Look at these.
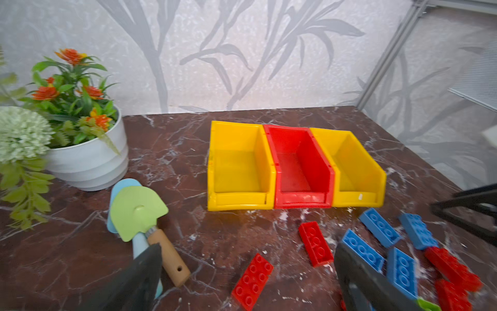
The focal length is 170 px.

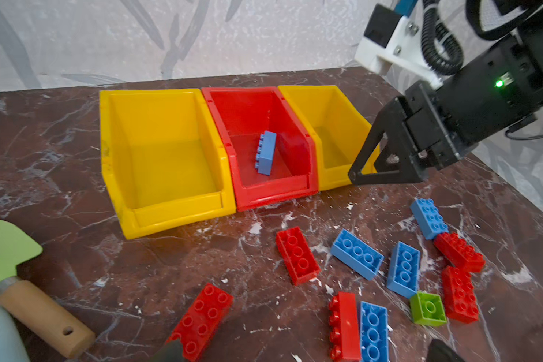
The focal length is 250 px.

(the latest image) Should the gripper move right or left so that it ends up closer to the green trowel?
Left.
